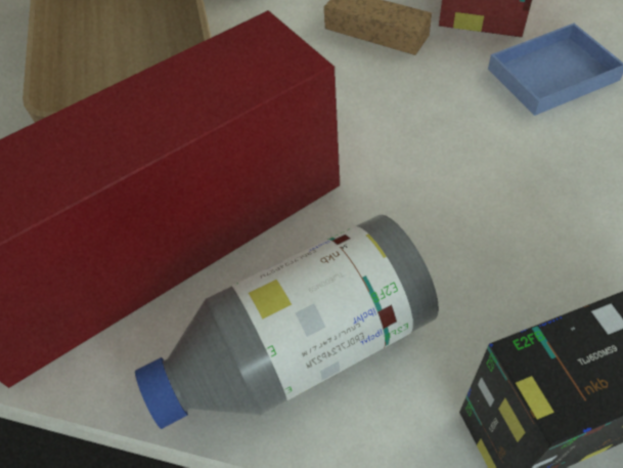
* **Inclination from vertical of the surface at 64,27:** 90 degrees
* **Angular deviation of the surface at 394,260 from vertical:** 74 degrees
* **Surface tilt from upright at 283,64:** 90 degrees
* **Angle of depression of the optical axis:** 56 degrees
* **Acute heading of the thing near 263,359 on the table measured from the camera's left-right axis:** 28 degrees
